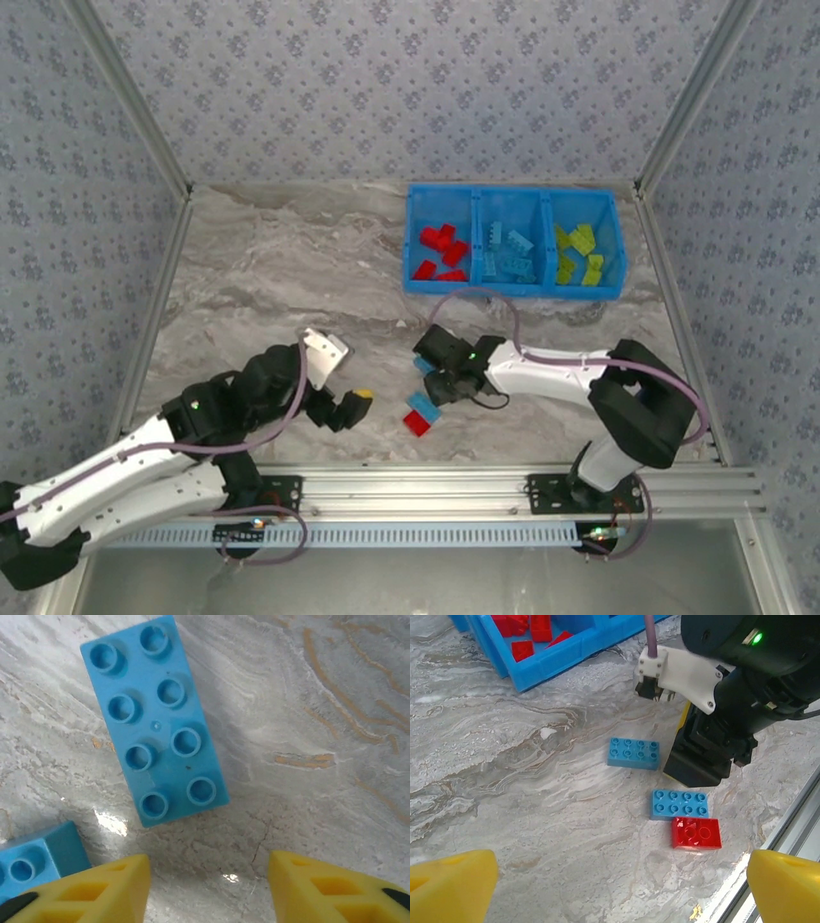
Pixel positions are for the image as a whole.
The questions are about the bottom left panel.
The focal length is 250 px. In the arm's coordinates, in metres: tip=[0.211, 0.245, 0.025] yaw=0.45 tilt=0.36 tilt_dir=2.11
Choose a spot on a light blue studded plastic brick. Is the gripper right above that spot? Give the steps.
Light blue studded plastic brick: pixel (157, 721)
Going straight down, the gripper lands at: (209, 850)
Offset right in the image ≈ -0.016 m
Offset up in the image ≈ 0.052 m
Image right, in the arm's axes = (cos(yaw), sin(yaw)) = (cos(0.45), sin(0.45)) = (0.900, 0.435)
Image up, in the arm's axes = (-sin(yaw), cos(yaw)) = (-0.435, 0.900)
Move = offset right × image right + offset up × image up = -0.016 × (0.900, 0.435) + 0.052 × (-0.435, 0.900) = (-0.037, 0.040) m
New position = tip + move = (0.211, 0.245) + (-0.037, 0.040) = (0.174, 0.285) m
Length of the move = √((-0.037)² + 0.040²) = 0.054 m
Lined up (within 0.02 m)? 0.054 ≥ 0.02, so no
